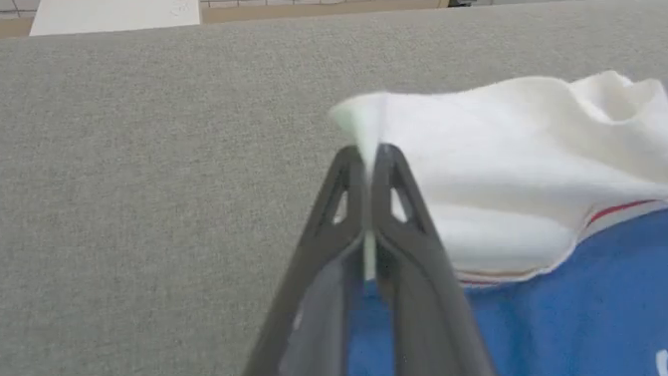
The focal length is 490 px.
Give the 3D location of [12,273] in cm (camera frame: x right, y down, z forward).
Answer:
(-12.8, 3.4, 20.1)

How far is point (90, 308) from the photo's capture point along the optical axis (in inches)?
7.66

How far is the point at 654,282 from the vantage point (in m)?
0.215

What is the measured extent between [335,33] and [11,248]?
0.228m

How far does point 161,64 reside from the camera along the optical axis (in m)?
0.295

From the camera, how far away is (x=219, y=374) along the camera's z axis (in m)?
0.183

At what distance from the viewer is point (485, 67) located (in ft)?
1.010

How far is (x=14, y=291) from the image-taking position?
0.645ft

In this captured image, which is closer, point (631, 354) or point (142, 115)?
point (631, 354)

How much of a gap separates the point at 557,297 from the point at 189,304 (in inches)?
5.88

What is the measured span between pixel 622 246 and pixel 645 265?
1.2 centimetres

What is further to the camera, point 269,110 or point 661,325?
point 269,110

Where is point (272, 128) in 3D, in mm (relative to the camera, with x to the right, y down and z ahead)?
(-33, -33, 259)

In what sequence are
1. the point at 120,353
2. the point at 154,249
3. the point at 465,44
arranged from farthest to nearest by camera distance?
1. the point at 465,44
2. the point at 154,249
3. the point at 120,353

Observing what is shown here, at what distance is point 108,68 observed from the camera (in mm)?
289

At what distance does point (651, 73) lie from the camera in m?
0.318

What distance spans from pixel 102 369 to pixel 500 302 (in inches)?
5.98

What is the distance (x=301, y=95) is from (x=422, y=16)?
14.2 centimetres

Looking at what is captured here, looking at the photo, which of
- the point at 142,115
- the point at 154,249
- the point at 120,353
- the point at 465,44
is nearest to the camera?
the point at 120,353

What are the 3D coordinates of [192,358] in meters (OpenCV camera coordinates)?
(-0.051, 0.061, 0.186)

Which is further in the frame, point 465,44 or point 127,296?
point 465,44

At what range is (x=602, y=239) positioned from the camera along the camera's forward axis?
22.1 centimetres

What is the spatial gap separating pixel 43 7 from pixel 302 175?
0.639 m
